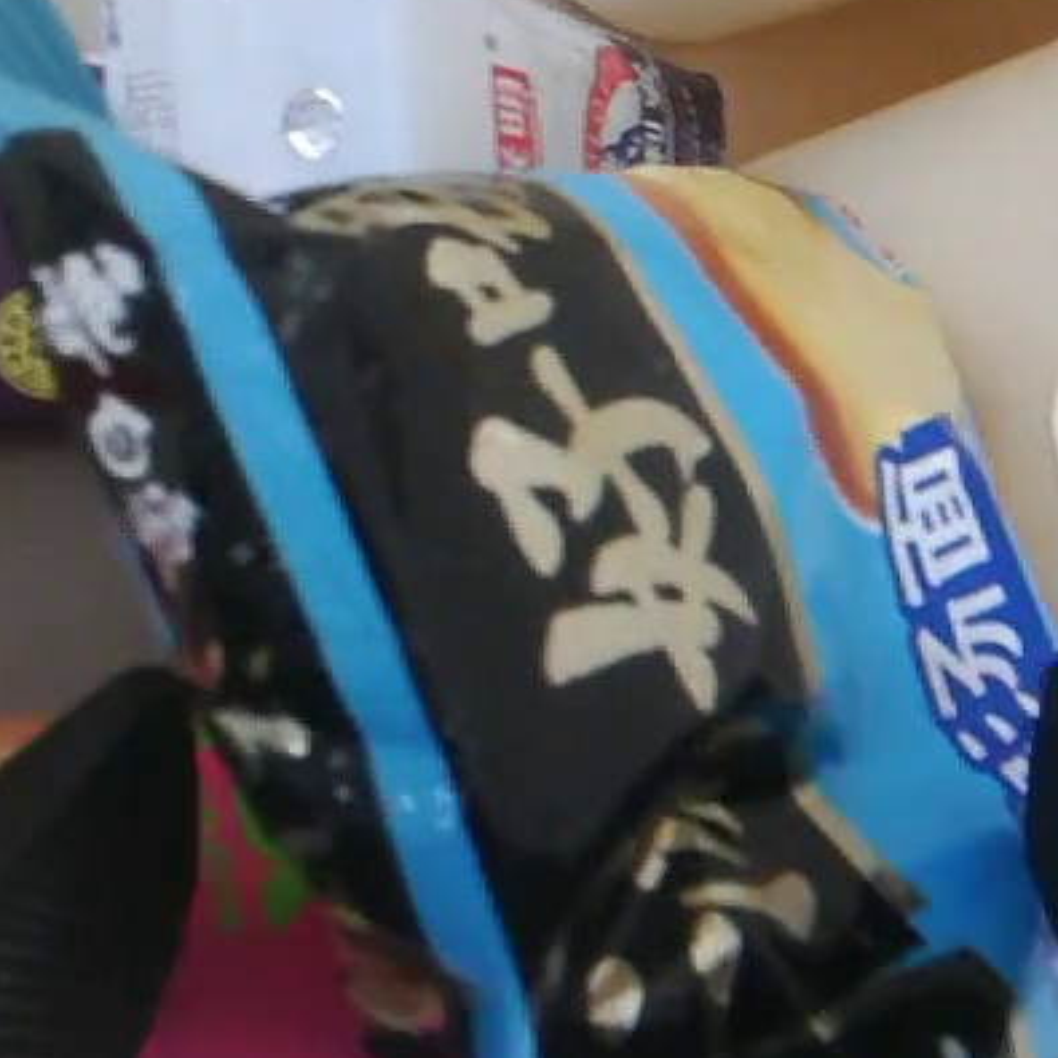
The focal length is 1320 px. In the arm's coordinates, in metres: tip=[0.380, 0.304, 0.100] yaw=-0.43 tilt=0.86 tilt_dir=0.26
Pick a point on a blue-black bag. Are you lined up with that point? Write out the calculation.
Blue-black bag: pixel (579, 561)
Spot straight below the gripper: (623, 751)
Error right in the image ≈ -0.024 m
Error up in the image ≈ 0.016 m
Image right, in the arm's axes = (cos(yaw), sin(yaw)) = (cos(-0.43), sin(-0.43)) = (0.909, -0.417)
Image up, in the arm's axes = (-sin(yaw), cos(yaw)) = (0.417, 0.909)
Move = error right × image right + error up × image up = -0.024 × (0.909, -0.417) + 0.016 × (0.417, 0.909) = (-0.015, 0.025) m
Target = tip + move = (0.380, 0.304) + (-0.015, 0.025) = (0.365, 0.329) m
Length of the move = √((-0.015)² + 0.025²) = 0.029 m
Lined up (within 0.02 m)? 0.029 ≥ 0.02, so no
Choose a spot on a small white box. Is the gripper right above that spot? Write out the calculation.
Small white box: pixel (312, 52)
Spot straight below the gripper: (623, 751)
Error right in the image ≈ -0.016 m
Error up in the image ≈ 0.073 m
Image right, in the arm's axes = (cos(yaw), sin(yaw)) = (cos(-0.43), sin(-0.43)) = (0.909, -0.417)
Image up, in the arm's axes = (-sin(yaw), cos(yaw)) = (0.417, 0.909)
Move = error right × image right + error up × image up = -0.016 × (0.909, -0.417) + 0.073 × (0.417, 0.909) = (0.016, 0.073) m
Target = tip + move = (0.380, 0.304) + (0.016, 0.073) = (0.396, 0.377) m
Length of the move = √(0.016² + 0.073²) = 0.075 m
Lined up (within 0.02 m)? 0.075 ≥ 0.02, so no
